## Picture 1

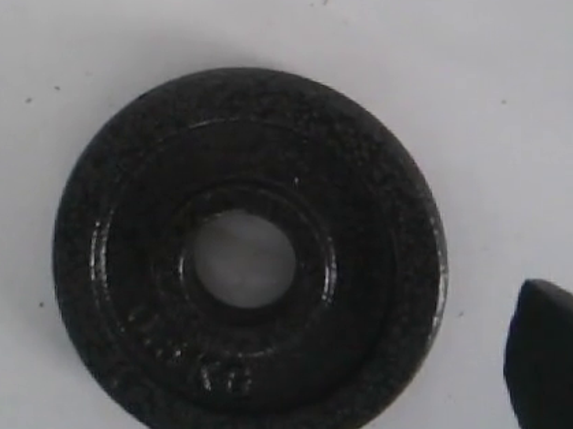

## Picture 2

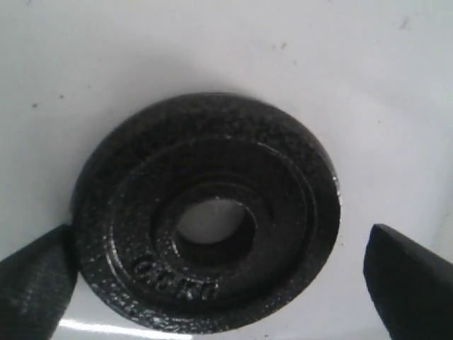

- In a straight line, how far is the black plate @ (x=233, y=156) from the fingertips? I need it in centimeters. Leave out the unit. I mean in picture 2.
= 3.2
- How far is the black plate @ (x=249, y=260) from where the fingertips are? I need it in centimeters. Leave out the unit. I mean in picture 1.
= 5.0
